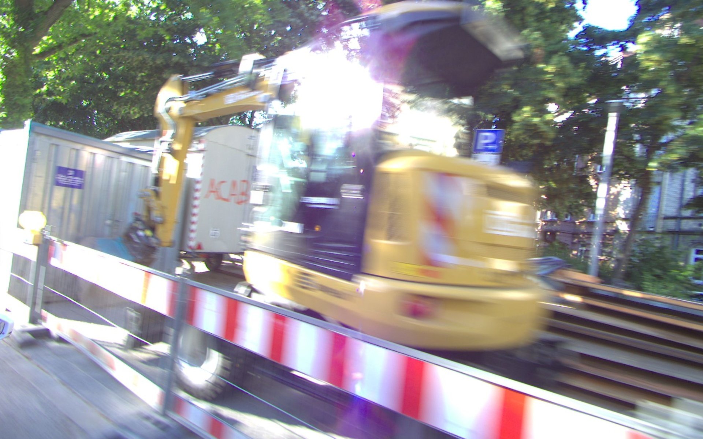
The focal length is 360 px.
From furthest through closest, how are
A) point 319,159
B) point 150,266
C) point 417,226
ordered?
point 150,266 > point 319,159 > point 417,226

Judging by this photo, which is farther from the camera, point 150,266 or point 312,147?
point 150,266

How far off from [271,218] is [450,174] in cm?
142

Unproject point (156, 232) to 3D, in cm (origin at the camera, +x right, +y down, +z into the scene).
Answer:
(-259, 4, 475)

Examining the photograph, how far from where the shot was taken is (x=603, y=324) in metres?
3.60

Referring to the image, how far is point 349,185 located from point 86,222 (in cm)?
465

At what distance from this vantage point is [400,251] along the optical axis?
2.02 metres

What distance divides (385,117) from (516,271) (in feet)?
4.05

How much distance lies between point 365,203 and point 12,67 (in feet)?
30.9

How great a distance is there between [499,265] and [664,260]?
1146 centimetres

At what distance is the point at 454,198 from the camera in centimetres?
197

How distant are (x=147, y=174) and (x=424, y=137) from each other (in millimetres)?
4978

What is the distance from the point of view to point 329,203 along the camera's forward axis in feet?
7.53

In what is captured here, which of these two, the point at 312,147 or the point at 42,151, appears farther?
the point at 42,151

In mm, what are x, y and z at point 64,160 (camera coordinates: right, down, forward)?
(-3789, -870, 4746)

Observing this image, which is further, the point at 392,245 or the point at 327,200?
the point at 327,200

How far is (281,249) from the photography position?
8.71ft

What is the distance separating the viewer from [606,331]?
3.74 metres

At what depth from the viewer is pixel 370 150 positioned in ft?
6.96

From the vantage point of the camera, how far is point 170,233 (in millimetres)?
4837

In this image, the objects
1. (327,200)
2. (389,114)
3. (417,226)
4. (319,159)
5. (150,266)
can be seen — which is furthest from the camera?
(150,266)

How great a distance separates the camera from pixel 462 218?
2.05m

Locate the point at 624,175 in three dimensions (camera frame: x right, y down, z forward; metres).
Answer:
(9.03, -1.72, 12.03)
